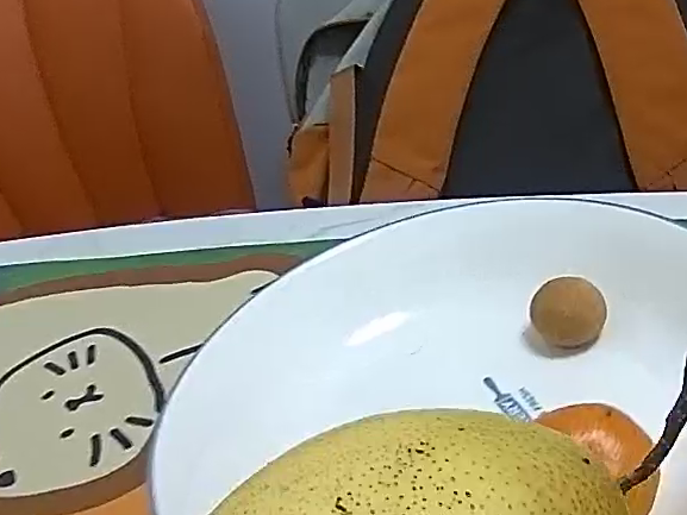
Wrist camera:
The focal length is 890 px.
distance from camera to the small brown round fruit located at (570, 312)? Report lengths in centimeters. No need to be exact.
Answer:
31 centimeters
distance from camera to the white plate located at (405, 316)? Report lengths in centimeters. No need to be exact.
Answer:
35 centimeters
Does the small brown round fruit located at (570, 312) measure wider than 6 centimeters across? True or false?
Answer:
false
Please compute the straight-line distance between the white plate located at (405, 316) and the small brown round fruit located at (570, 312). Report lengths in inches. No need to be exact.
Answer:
3 inches
